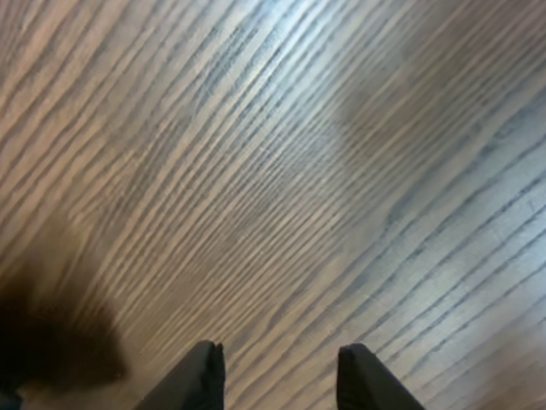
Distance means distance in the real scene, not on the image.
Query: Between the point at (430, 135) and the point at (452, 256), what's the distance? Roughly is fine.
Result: The vector from the point at (430, 135) to the point at (452, 256) has a length of 5 centimeters.
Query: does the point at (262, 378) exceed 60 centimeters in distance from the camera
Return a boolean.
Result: False
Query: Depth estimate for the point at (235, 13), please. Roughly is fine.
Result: The point at (235, 13) lies at roughly 18 centimeters from the camera.
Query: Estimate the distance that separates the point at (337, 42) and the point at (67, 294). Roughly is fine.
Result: The actual distance between the point at (337, 42) and the point at (67, 294) is close to 19 centimeters.
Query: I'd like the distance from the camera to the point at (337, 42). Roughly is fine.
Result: Judging by eye, the point at (337, 42) is 17 centimeters from the camera.
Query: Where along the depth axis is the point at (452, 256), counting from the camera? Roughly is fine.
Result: The estimated depth of the point at (452, 256) from the camera is 20 centimeters.
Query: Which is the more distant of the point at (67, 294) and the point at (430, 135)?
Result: Of the point at (67, 294) and the point at (430, 135), the camera is farther from the point at (67, 294).
